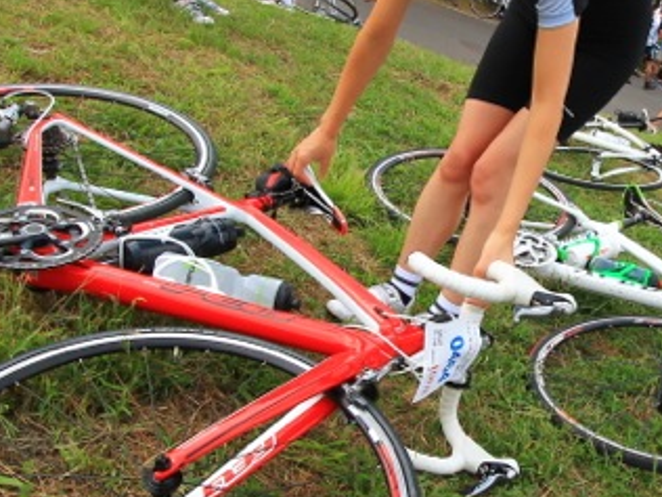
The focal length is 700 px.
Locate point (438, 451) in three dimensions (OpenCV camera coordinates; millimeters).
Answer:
(379, 708, 2366)

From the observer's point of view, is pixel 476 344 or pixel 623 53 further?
pixel 623 53

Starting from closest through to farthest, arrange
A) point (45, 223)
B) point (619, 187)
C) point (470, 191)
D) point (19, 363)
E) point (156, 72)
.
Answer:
point (19, 363), point (45, 223), point (470, 191), point (156, 72), point (619, 187)

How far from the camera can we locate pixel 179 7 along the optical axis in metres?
5.75

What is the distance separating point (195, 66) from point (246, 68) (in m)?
0.43

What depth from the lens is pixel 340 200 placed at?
3.72m

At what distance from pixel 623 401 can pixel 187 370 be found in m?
1.80

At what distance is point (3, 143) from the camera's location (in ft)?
9.39

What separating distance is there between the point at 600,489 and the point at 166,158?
252cm

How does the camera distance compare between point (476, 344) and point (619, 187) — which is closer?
point (476, 344)

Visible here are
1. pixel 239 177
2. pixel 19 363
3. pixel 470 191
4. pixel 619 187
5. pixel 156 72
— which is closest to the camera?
pixel 19 363

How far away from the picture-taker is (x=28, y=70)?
13.2 ft

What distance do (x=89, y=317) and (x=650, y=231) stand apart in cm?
413

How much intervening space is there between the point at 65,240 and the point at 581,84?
1.89m

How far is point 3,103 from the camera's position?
3132 mm

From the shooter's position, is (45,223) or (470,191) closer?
(45,223)

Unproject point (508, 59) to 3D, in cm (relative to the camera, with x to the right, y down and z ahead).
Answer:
(70, -73, 269)

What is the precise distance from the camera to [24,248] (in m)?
2.26

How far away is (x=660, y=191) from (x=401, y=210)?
3.68 meters

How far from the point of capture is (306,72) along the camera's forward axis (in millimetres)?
5486

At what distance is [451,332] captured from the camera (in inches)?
75.3

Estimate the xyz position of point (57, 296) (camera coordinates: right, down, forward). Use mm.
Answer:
(-829, 163, 2450)

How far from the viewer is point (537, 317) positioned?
329 cm
